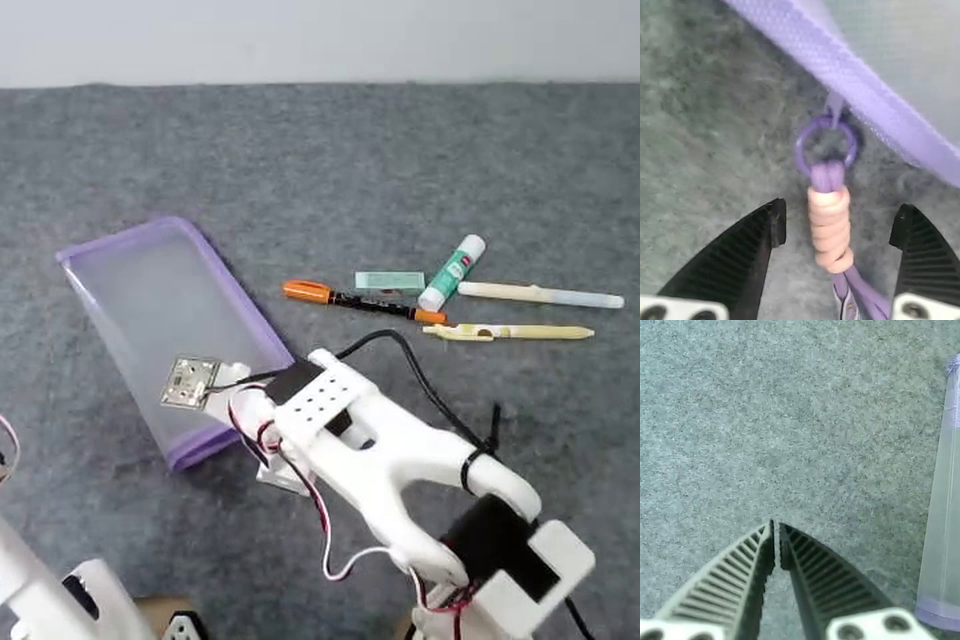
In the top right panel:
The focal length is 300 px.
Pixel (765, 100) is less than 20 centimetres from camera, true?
Yes
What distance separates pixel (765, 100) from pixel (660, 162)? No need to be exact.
About 5 centimetres
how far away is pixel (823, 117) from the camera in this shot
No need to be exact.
About 11 centimetres
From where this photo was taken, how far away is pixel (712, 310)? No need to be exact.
About 7 centimetres
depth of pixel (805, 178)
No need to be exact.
About 12 centimetres
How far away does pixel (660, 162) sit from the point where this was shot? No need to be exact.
About 12 centimetres
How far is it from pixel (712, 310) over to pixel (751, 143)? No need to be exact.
About 6 centimetres
